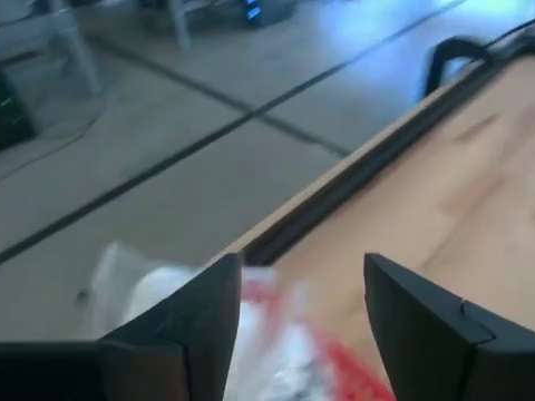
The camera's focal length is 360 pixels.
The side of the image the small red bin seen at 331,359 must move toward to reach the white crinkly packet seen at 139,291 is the left.
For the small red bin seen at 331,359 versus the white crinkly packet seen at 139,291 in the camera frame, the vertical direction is down.
